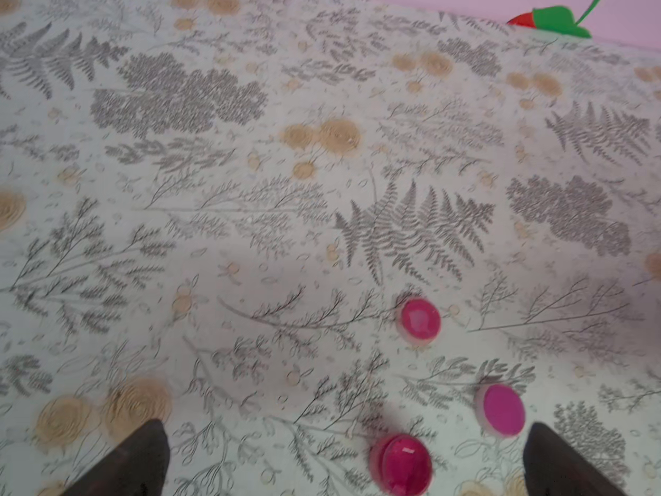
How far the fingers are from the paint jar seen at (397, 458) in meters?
0.130

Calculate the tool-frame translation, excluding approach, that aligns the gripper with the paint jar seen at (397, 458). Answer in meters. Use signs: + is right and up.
[0.024, -0.111]

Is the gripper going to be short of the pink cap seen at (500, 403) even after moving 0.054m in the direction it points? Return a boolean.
true

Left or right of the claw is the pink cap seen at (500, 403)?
right

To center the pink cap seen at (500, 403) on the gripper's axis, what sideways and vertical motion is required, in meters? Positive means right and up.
[0.099, -0.118]

